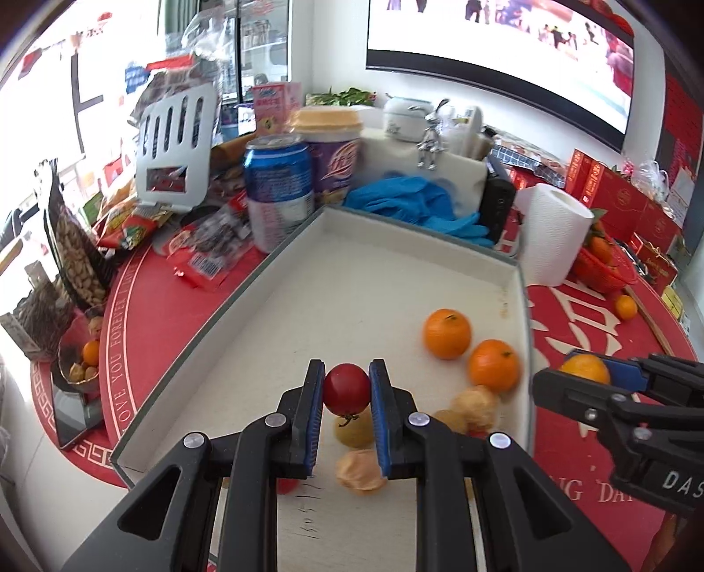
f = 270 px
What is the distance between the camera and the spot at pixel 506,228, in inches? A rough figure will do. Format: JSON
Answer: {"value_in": 13}
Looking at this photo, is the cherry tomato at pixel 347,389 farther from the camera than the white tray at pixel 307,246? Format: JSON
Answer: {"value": false}
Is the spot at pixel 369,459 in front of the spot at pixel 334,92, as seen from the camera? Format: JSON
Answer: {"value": true}
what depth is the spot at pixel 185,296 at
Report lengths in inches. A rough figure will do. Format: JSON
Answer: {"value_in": 9}
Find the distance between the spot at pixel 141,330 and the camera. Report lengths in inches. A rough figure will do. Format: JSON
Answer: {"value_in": 8}
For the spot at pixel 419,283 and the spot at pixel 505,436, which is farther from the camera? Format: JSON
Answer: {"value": "spot at pixel 419,283"}
